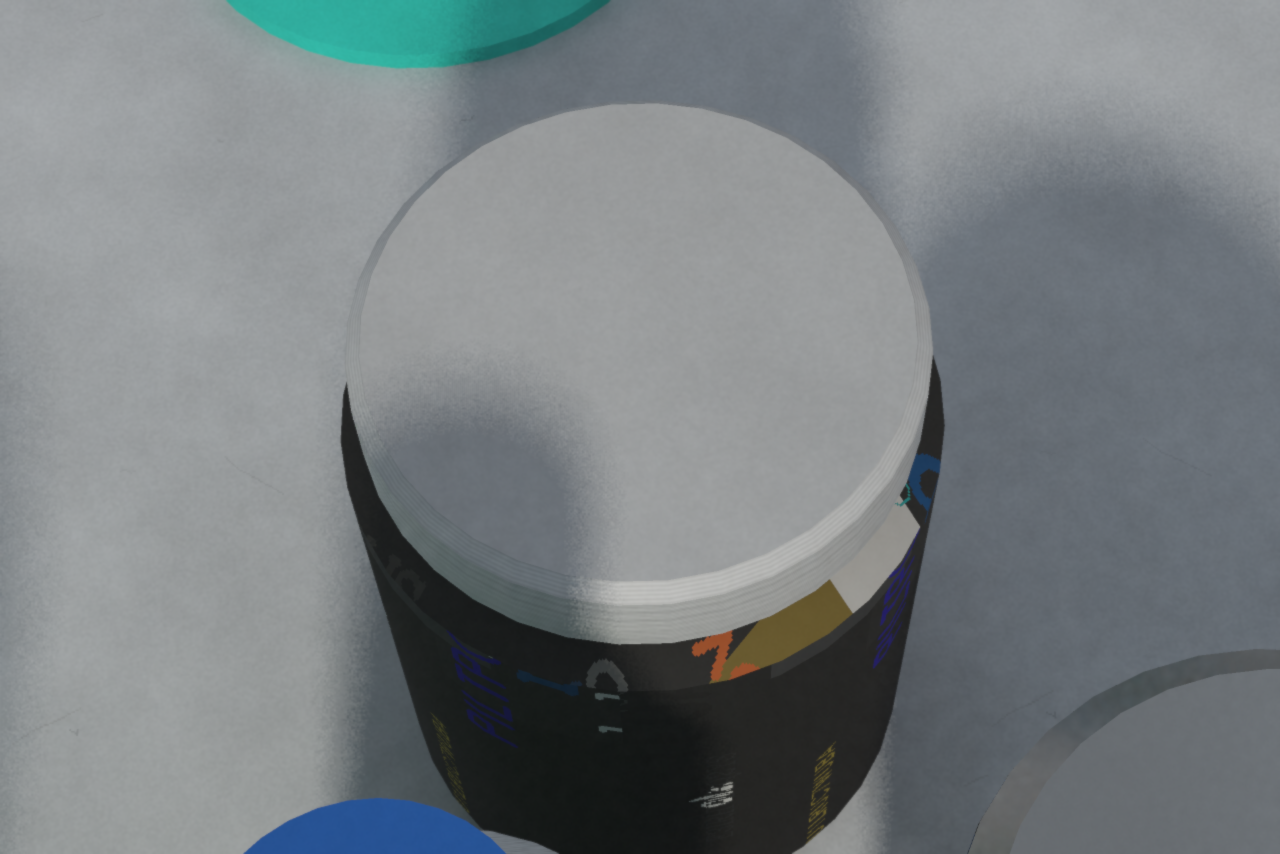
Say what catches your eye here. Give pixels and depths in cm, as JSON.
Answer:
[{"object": "jar", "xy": [645, 476], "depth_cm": 25.8}]

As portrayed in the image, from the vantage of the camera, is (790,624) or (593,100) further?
(593,100)

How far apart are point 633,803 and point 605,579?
0.060 meters

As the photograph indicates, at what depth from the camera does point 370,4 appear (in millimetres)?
423

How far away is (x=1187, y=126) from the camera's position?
1.344ft

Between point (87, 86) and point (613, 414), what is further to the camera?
point (87, 86)

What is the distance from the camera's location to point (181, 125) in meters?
0.415

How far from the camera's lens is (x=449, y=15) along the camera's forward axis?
1.382 feet

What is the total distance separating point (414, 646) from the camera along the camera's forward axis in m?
0.291

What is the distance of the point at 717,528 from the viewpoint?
254 millimetres

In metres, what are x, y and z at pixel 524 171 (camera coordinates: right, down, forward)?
(-0.014, -0.032, 0.279)

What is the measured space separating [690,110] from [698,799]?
0.301 feet

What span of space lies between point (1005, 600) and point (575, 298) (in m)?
0.125

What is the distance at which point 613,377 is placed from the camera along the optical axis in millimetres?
264

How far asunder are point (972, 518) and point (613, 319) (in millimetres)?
123

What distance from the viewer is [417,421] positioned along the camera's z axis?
0.859ft

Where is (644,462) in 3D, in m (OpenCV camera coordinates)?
(0.001, 0.004, 0.258)
